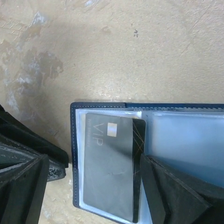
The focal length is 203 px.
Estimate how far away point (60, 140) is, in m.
0.212
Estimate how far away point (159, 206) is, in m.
0.107
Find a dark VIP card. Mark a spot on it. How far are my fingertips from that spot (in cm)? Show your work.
Where the fingertips would meet: pixel (94, 164), depth ≈ 14.6 cm
Dark VIP card: pixel (110, 172), depth ≈ 17.0 cm
Ahead = object depth - fingertip depth = 17.0 - 14.6 = 2.4 cm
Right of the fingertips ≈ 1.4 cm
Down from the fingertips ≈ 1.3 cm
Distance = √(ahead² + right² + down²) = √(2.4² + 1.4² + 1.3²) = 3.1 cm
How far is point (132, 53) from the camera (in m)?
0.165
